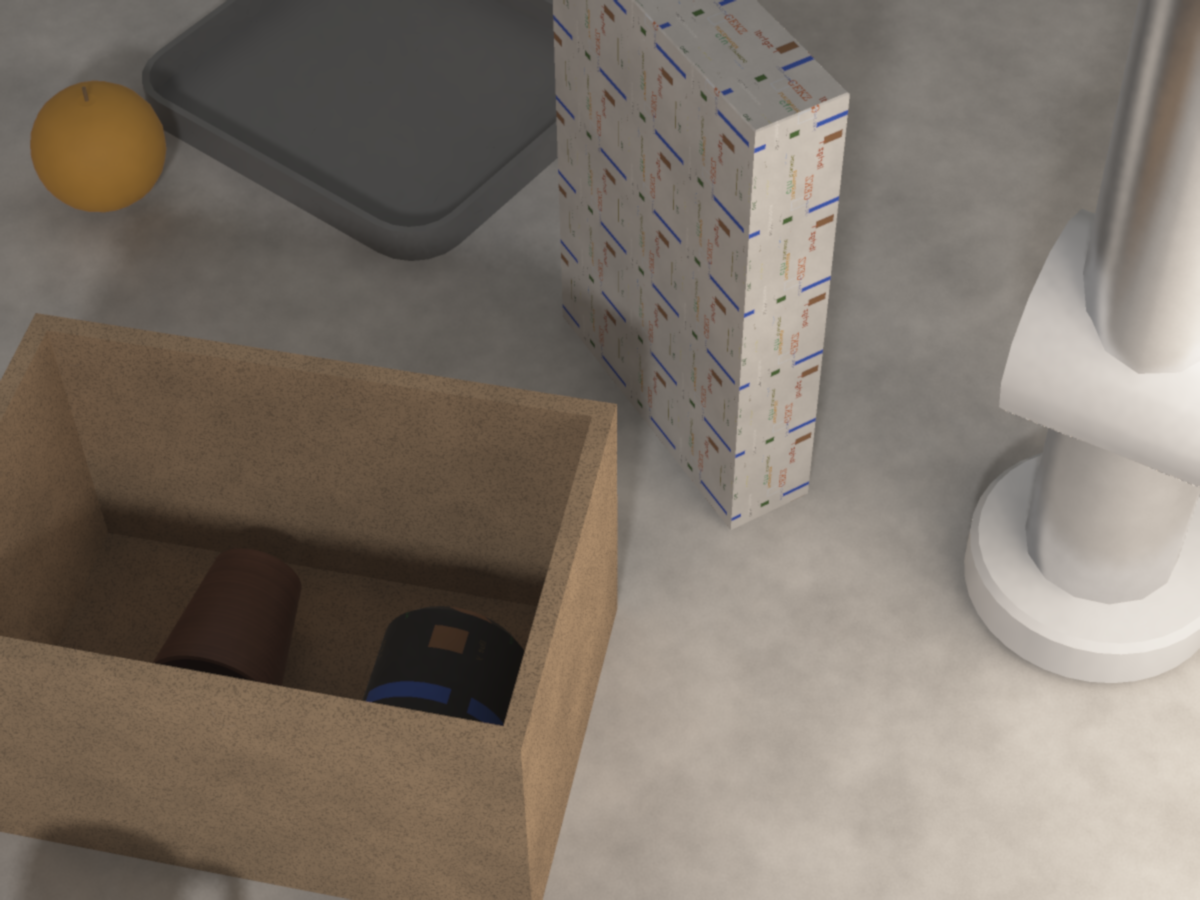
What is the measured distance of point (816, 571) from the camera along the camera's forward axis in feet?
3.932

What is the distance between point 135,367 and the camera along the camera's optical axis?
3.593 feet

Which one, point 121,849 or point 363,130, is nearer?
point 121,849

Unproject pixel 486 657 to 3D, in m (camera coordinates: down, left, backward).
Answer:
(0.103, 0.056, -1.076)

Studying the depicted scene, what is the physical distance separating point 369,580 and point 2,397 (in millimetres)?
234

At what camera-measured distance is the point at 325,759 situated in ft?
3.185

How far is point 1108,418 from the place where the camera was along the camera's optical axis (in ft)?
3.343

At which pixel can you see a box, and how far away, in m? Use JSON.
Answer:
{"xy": [701, 229], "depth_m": 1.085}

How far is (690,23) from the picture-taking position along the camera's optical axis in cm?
103.6

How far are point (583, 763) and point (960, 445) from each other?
0.304 m

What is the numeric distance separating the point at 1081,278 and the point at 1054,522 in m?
0.158

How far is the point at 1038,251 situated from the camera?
4.445ft

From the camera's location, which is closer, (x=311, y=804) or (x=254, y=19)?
(x=311, y=804)

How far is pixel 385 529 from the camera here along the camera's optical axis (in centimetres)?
115.7

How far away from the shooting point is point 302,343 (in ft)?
4.300

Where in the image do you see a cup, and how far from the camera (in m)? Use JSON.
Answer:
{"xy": [238, 619], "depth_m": 1.100}

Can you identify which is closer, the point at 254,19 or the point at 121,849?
the point at 121,849

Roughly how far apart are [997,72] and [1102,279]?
515 mm

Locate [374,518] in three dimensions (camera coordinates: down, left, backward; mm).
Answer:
(36, 120, -1151)
